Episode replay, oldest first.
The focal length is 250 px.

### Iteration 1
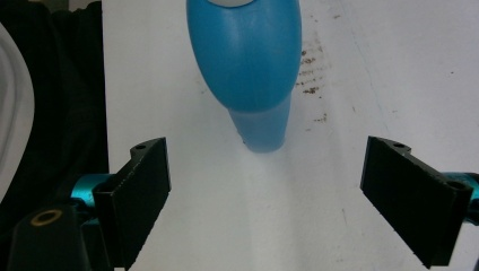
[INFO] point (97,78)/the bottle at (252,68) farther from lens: point (97,78)
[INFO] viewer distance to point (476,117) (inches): 9
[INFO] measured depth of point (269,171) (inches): 10

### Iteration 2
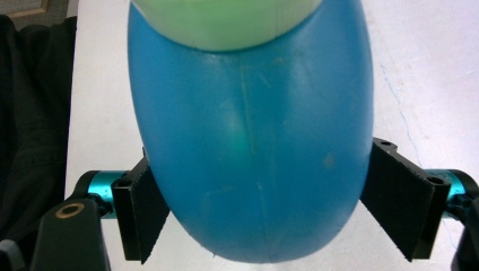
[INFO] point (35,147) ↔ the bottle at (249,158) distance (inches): 10
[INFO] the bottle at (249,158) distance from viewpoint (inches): 2

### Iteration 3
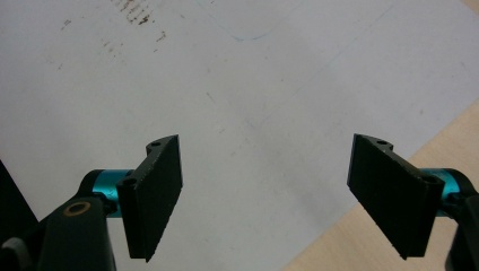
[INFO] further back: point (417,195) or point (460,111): point (460,111)
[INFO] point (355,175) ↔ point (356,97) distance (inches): 7
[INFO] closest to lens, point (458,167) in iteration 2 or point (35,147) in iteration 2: point (458,167) in iteration 2
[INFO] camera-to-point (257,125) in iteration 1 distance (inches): 6
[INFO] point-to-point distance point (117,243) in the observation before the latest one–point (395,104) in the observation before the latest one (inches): 10
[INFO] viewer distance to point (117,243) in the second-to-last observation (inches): 8
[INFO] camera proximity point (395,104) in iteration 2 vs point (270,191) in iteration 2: point (270,191) in iteration 2
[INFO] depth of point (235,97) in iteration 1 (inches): 4
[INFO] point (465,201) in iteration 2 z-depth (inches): 3
